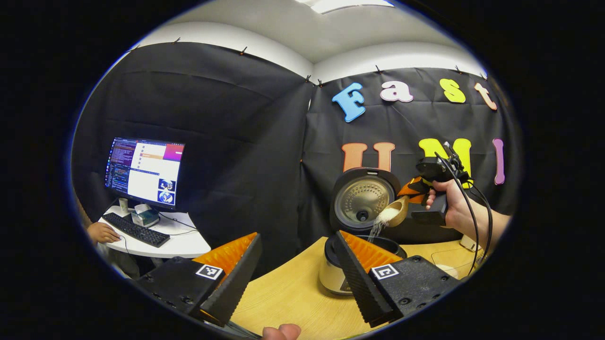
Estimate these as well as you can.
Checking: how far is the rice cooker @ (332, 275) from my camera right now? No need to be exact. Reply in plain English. The picture puts the rice cooker @ (332, 275) at a depth of 257 millimeters.
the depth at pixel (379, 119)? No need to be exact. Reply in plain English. The camera is separated from pixel (379, 119) by 781 millimeters.
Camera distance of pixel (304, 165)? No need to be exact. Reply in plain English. Pixel (304, 165) appears at a camera distance of 985 millimeters.
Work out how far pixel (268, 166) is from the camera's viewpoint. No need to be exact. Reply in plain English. Pixel (268, 166) is at a depth of 869 millimeters.
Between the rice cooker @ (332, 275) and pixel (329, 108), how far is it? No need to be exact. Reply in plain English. Straight-line distance, pixel (329, 108) to the rice cooker @ (332, 275): 1146 millimeters.
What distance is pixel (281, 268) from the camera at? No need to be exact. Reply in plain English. Relative to the camera, pixel (281, 268) sits at a depth of 394 millimeters.
